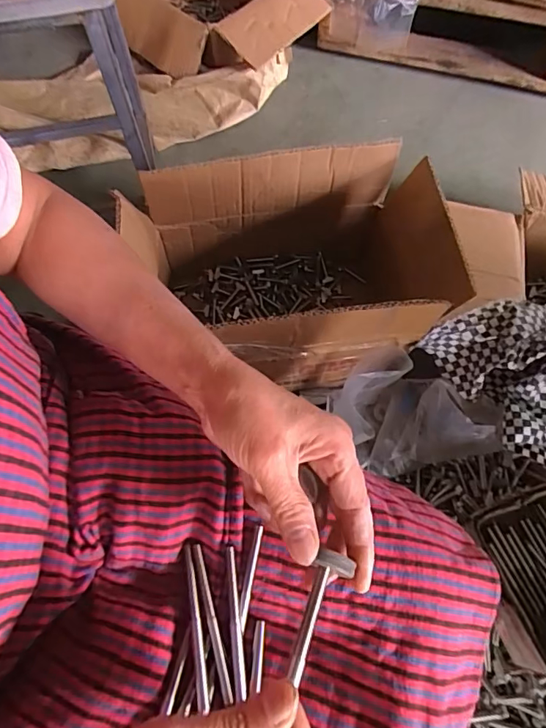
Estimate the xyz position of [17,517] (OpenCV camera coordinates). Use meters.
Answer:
(-0.130, 0.078, 0.241)

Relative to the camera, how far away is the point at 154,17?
2.906 feet

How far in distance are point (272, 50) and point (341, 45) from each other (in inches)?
8.81

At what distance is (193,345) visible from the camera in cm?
28.5

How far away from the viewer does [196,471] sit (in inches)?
13.05

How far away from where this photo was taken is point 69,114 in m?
0.94

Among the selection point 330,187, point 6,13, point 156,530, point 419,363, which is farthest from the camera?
point 419,363

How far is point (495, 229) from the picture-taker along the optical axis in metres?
0.67

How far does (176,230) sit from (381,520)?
50.3 cm

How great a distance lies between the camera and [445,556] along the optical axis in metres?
0.33

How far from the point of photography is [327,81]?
1.04m

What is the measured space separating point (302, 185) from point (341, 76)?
60.8cm

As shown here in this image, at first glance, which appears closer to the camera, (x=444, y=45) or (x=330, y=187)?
(x=330, y=187)

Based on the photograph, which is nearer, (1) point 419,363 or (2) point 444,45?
(1) point 419,363

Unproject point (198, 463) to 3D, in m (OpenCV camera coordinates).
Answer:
(-0.052, 0.069, 0.332)

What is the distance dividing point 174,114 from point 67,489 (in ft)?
2.88

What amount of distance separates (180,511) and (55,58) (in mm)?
1187

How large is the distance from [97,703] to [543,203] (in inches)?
31.51

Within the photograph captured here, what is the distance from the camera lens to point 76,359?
1.294ft

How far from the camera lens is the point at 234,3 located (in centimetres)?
109.2

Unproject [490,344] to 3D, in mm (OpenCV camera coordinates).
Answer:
(265, -26, 585)

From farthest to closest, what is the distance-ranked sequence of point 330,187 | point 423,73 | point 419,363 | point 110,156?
point 423,73 > point 110,156 > point 419,363 > point 330,187

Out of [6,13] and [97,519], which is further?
[6,13]
